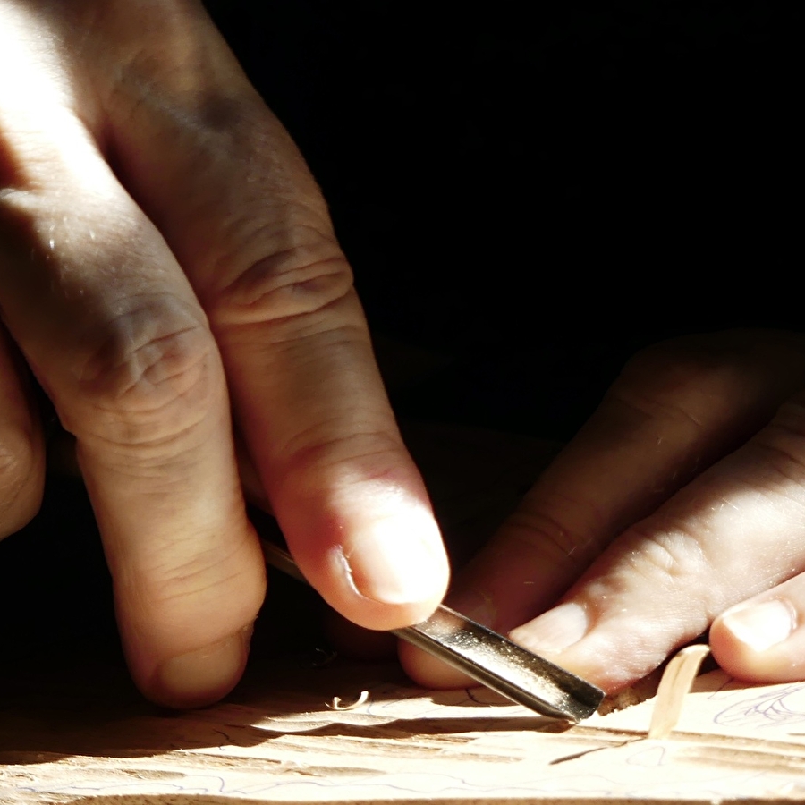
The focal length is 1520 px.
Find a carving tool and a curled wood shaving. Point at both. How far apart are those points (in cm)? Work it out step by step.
Carving tool: at (486, 656), depth: about 20.1 cm
Curled wood shaving: at (674, 690), depth: about 18.6 cm
Offset across the image: about 2.0 cm
Depth offset = 20.1 - 18.6 = 1.5 cm
Distance = sqrt(offset across the image^2 + depth offset^2) = sqrt(2.0^2 + 1.5^2) = 2.5 cm
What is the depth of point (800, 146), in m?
0.276
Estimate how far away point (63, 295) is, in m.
0.200
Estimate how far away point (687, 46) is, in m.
0.278
